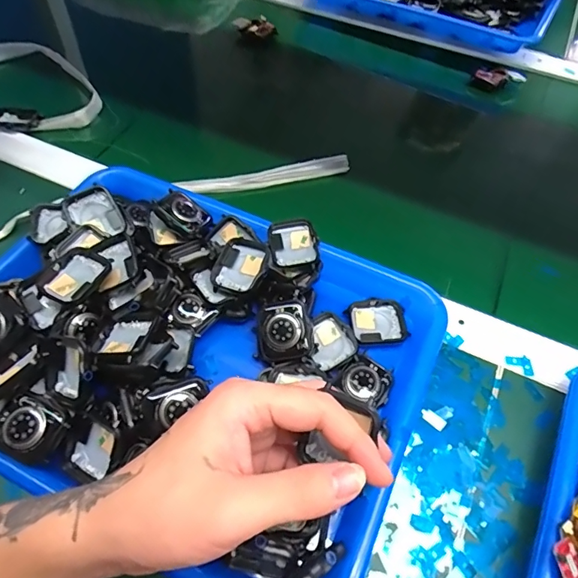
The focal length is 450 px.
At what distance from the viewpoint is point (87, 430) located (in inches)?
11.32

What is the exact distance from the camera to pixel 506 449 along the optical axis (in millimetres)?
316

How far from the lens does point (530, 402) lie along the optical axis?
0.34 meters

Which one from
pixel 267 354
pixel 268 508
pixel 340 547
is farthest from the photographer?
pixel 267 354

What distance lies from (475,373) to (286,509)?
216mm

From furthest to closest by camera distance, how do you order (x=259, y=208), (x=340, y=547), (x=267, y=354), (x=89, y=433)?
(x=259, y=208) > (x=267, y=354) > (x=89, y=433) > (x=340, y=547)

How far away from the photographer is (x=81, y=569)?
0.19m

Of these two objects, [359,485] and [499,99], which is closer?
[359,485]

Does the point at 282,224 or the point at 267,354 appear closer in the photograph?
the point at 267,354

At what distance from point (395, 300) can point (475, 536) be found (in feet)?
0.55

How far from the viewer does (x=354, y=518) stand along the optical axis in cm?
26.7

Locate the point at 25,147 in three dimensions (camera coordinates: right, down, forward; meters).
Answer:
(-0.266, -0.143, 0.456)

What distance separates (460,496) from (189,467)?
0.654 feet

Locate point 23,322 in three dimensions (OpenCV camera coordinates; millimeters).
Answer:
(-180, 23, 306)

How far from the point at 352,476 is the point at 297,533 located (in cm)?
9.0

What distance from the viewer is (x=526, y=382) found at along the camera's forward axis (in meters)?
0.34

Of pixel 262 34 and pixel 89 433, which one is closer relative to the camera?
pixel 89 433

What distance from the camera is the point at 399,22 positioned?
1.960 feet

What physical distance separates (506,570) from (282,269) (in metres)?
0.24

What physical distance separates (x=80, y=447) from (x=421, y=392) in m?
0.23

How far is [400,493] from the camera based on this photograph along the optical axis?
0.976 ft

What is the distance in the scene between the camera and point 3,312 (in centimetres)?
31.2

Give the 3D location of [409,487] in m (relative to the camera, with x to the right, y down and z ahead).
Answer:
(0.080, 0.132, 0.299)
